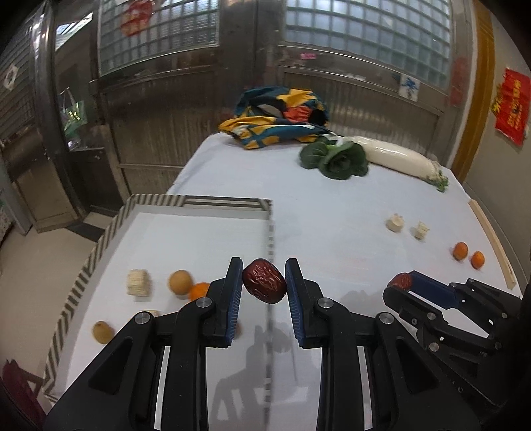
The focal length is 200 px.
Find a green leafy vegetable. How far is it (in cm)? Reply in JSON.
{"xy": [314, 152], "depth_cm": 42.8}
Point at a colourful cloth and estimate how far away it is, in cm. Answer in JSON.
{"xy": [262, 105], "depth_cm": 56.1}
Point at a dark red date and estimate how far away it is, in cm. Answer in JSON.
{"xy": [264, 281], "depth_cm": 10.8}
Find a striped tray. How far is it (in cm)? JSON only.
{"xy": [249, 216], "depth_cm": 29.6}
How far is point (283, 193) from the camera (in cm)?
35.8
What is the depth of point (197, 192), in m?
0.349
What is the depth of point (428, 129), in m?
0.531
